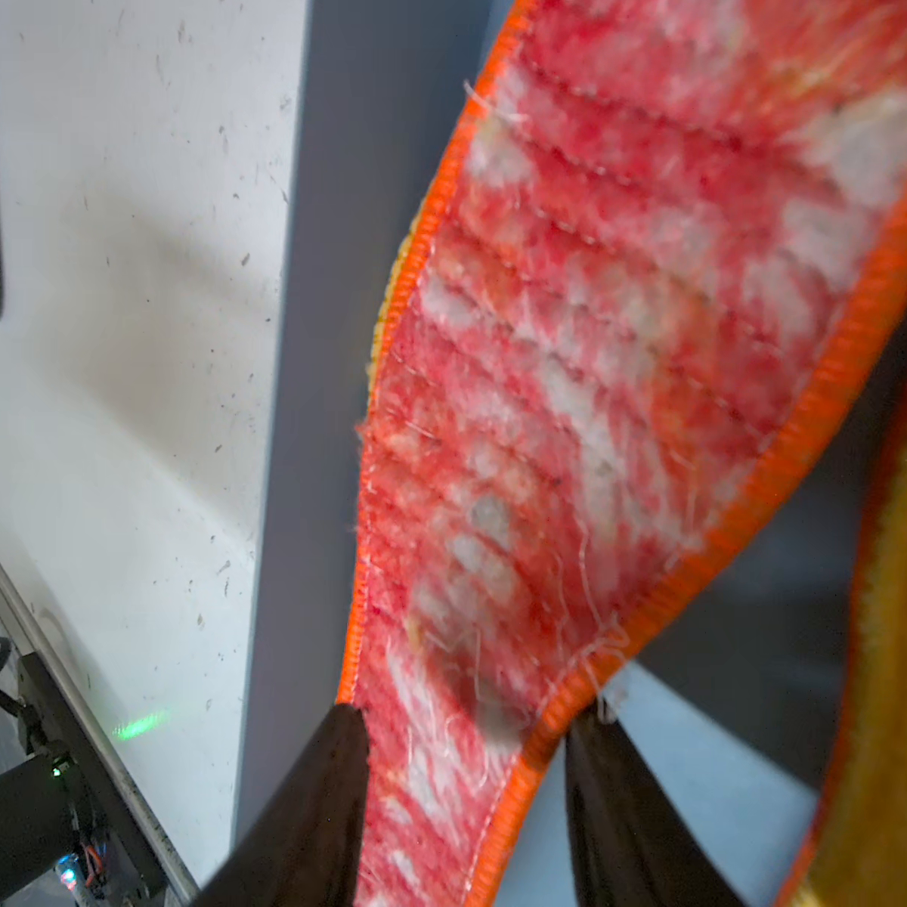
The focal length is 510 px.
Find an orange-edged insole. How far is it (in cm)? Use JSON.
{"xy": [704, 174], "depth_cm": 7.1}
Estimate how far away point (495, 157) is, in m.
0.090
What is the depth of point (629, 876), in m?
0.067
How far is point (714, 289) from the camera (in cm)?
7.3
